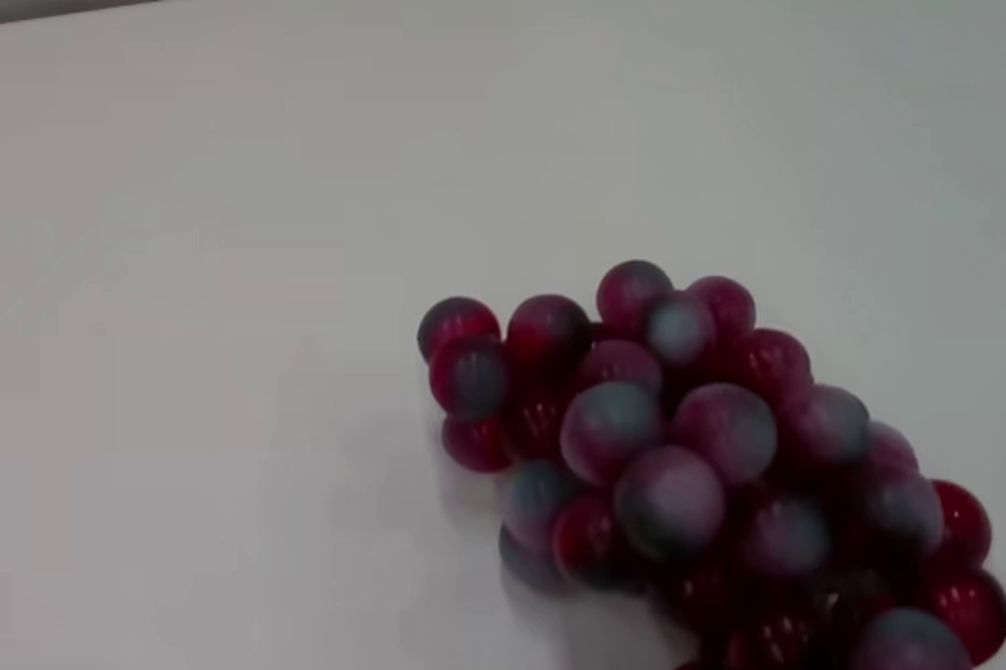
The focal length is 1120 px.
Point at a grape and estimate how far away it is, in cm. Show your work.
Location: (725, 422)
Endpoints: (704, 457), (756, 397)
Size in the image = √((756 − 704)² + (457 − 397)²) = 79 px
Physical size ≈ 1.6 cm
Depth = focal length × physical size ÷ size in the image = 1120 × 1.6 ÷ 79 = 22.7 cm
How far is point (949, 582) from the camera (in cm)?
21.6
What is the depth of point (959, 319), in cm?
30.5
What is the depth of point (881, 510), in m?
0.216
